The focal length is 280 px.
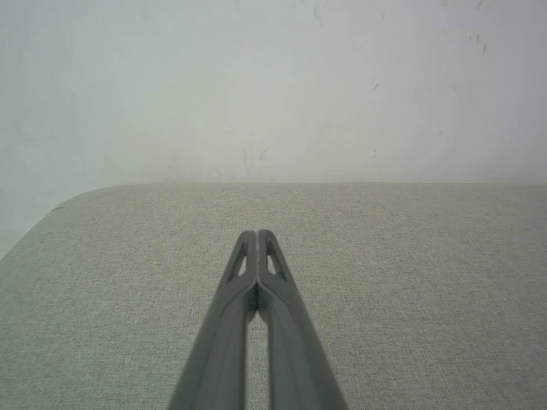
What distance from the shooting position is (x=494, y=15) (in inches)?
17.48

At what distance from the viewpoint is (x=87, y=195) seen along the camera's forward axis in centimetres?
43.0

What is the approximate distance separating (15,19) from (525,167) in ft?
3.31

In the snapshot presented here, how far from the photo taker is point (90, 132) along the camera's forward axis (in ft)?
1.76

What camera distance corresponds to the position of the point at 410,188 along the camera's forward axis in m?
0.42

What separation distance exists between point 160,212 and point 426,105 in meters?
0.50

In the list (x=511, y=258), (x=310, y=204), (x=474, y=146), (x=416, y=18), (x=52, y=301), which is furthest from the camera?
(x=474, y=146)

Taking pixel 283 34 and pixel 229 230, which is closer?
pixel 229 230

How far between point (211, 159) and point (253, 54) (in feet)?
0.69

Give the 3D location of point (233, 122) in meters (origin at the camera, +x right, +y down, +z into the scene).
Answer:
(-0.077, -0.157, 0.538)

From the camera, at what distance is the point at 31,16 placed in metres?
0.42

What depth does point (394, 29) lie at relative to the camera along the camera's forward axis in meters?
0.46

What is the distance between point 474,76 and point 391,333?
0.51 metres

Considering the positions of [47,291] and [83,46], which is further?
[83,46]

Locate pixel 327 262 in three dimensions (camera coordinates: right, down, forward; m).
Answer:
(0.053, 0.057, 0.272)

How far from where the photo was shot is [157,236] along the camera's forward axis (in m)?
0.31

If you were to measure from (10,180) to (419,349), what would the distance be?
2.646ft

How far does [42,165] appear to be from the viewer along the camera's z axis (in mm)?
571

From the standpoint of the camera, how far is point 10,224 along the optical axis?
65.8 centimetres

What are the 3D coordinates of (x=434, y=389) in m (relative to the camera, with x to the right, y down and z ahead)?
(0.106, 0.121, 0.175)

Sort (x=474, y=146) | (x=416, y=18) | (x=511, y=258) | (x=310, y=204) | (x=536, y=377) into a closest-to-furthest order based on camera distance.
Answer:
(x=536, y=377) → (x=511, y=258) → (x=310, y=204) → (x=416, y=18) → (x=474, y=146)

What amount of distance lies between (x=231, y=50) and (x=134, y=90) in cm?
18.9

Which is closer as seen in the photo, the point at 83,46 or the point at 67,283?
the point at 67,283
